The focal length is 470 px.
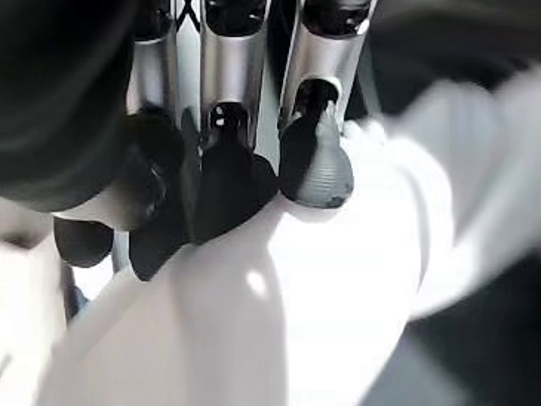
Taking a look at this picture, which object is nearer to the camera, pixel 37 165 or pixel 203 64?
pixel 37 165

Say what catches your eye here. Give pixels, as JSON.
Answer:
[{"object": "white cloth", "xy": [240, 387]}]

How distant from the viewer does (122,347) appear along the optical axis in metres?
0.103

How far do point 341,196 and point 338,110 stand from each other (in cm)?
2.4

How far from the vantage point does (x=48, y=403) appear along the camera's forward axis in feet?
0.335

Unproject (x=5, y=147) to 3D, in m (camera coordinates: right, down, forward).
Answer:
(-0.035, -0.008, 0.058)

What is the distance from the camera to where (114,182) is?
0.296 feet

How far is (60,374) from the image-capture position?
10.4 centimetres

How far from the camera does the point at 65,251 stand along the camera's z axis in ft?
0.418

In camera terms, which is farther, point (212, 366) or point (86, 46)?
point (212, 366)

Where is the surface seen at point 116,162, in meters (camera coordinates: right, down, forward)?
(-0.026, -0.007, 0.078)

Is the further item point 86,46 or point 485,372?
point 485,372

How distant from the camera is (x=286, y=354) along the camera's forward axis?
0.107 m

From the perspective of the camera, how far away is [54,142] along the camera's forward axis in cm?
6.2

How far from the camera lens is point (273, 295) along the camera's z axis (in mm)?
109

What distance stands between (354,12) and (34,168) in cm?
7.9

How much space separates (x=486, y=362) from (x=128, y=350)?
0.420 feet
